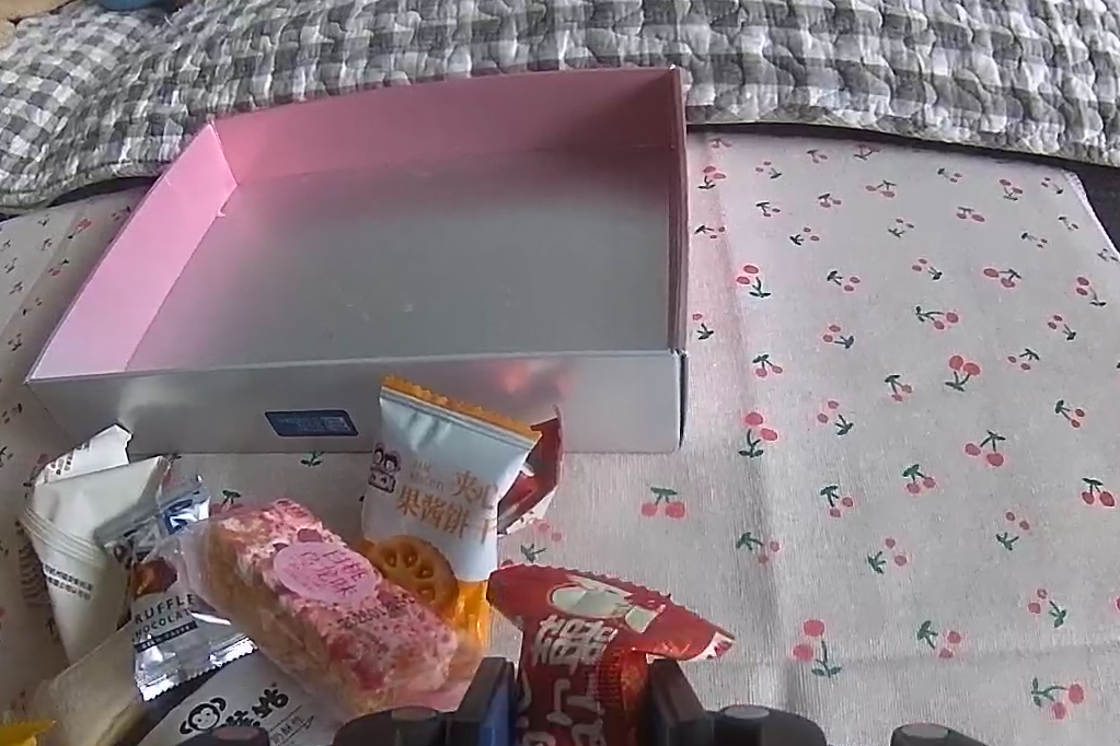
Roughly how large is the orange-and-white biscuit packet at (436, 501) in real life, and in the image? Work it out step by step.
Actual size ≈ 5.3 cm
Edges: (413, 593), (462, 403)
Apparent size = sqrt((462 - 413)^2 + (593 - 403)^2) = 196 px
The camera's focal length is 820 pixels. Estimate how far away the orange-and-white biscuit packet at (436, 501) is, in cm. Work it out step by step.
Distance from the camera = focal length * actual size / apparent size = 820 * 5.3 / 196 = 22.2 cm
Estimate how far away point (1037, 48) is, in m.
0.339
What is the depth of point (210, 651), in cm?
20.7
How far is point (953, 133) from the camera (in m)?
0.354
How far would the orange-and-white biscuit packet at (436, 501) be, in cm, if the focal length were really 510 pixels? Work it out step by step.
Distance from the camera = focal length * actual size / apparent size = 510 * 5.3 / 196 = 13.8 cm
